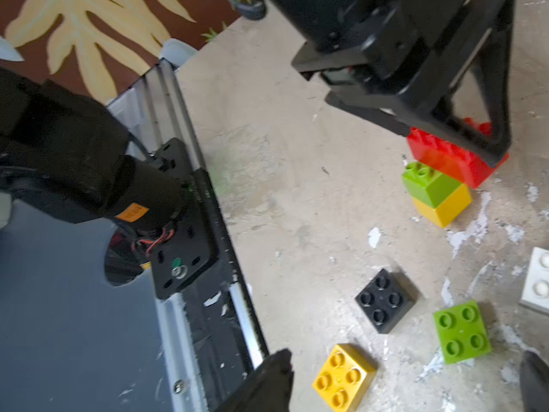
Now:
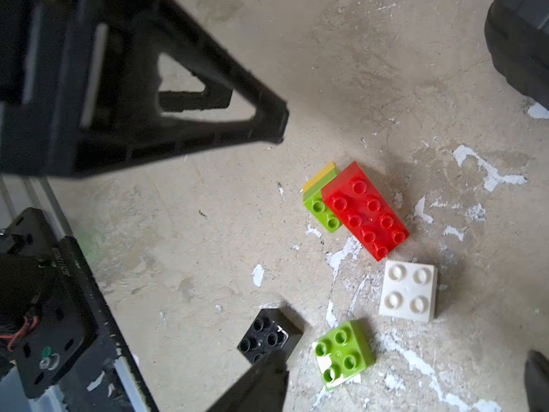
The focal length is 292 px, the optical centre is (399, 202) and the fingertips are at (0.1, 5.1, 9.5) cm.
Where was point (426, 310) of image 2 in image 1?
out of view
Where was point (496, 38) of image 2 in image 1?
out of view
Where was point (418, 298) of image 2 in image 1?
out of view
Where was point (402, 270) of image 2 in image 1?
out of view
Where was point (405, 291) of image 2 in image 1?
out of view
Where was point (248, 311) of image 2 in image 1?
[361, 269]
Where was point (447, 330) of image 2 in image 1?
out of view
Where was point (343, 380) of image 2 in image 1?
[460, 358]
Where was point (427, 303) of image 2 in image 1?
out of view
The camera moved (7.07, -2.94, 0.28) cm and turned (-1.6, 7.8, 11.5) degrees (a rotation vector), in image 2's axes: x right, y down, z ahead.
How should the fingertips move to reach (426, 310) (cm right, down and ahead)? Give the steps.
In image 1: out of view, so can't triangulate
Depth by eye ~ 17.6 cm
Right of the camera ~ 1.7 cm
Down from the camera ~ 6.1 cm
Offset = (right, down, depth) - fingertips = (1.7, 6.1, 17.6) - (0.1, 5.1, 9.5) = (1.6, 1.0, 8.1) cm
Between the fingers? no
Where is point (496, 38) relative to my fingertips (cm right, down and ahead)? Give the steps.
In image 1: out of view, so can't triangulate
Depth by eye ~ 21.1 cm
Right of the camera ~ 7.0 cm
Down from the camera ~ -11.1 cm
Offset = (right, down, depth) - fingertips = (7.0, -11.1, 21.1) - (0.1, 5.1, 9.5) = (6.9, -16.2, 11.6) cm
Between the fingers? no
